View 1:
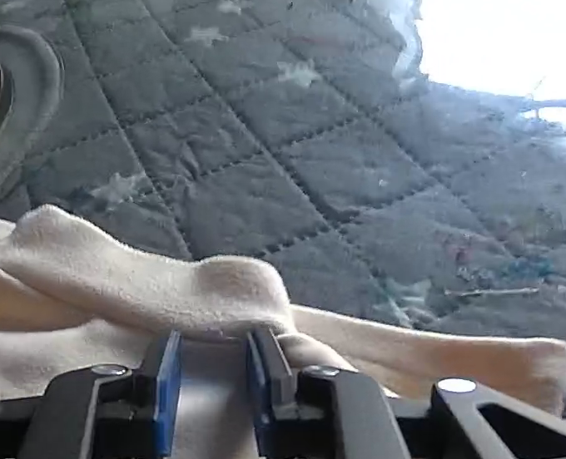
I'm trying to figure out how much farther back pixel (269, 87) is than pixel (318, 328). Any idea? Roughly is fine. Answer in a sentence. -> The additional distance from the camera to pixel (269, 87), beyond pixel (318, 328), is 130 millimeters.
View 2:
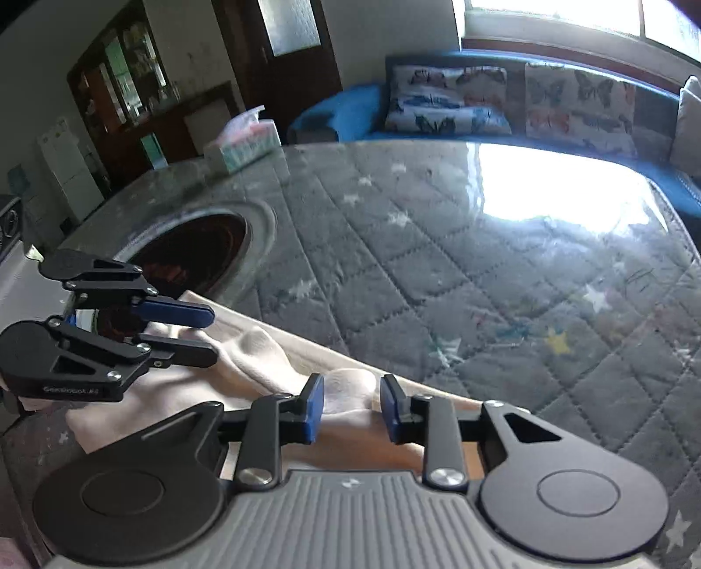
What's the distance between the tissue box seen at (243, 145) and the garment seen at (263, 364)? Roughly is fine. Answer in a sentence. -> The tissue box seen at (243, 145) and the garment seen at (263, 364) are 467 millimeters apart.
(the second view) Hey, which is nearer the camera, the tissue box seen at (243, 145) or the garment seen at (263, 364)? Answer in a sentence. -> The tissue box seen at (243, 145) and the garment seen at (263, 364) differ in depth, and the closer of them is the garment.
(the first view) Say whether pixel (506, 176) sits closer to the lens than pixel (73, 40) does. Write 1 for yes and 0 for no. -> 1
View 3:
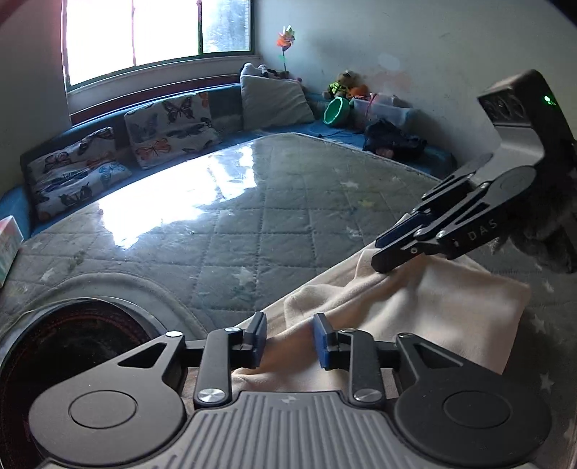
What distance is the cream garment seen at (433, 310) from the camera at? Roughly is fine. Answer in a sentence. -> Seen from the camera, the cream garment seen at (433, 310) lies at a depth of 171 millimeters.
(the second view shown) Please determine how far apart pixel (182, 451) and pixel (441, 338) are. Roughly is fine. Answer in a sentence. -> The distance of pixel (182, 451) from pixel (441, 338) is about 176 millimeters.
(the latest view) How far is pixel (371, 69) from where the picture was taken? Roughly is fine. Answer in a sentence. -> The depth of pixel (371, 69) is 1719 millimeters.
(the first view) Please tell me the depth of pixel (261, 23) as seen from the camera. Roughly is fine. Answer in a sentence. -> The z-distance from the camera to pixel (261, 23) is 368 millimeters.
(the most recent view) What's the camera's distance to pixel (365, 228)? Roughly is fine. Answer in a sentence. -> The distance between the lens and pixel (365, 228) is 302 millimeters.
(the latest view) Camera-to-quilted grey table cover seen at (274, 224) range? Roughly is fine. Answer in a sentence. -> The quilted grey table cover seen at (274, 224) lies at roughly 308 millimeters from the camera.
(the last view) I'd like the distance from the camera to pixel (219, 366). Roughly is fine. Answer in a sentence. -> The camera sees pixel (219, 366) at a depth of 75 millimeters.
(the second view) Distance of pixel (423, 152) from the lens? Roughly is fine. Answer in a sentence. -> Pixel (423, 152) lies at roughly 412 millimeters from the camera.
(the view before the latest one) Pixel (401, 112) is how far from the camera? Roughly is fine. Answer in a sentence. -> Pixel (401, 112) appears at a camera distance of 1327 millimeters.
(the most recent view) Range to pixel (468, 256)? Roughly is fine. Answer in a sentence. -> Pixel (468, 256) sits 267 millimeters from the camera.
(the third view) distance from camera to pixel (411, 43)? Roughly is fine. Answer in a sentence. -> Along the camera's viewing axis, pixel (411, 43) is 1367 millimeters out.
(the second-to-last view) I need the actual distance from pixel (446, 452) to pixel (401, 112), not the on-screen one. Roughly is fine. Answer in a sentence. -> In the real scene, pixel (446, 452) and pixel (401, 112) are separated by 1589 millimeters, point to point.
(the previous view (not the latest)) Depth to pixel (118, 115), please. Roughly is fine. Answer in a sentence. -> The distance between the lens and pixel (118, 115) is 2873 millimeters.
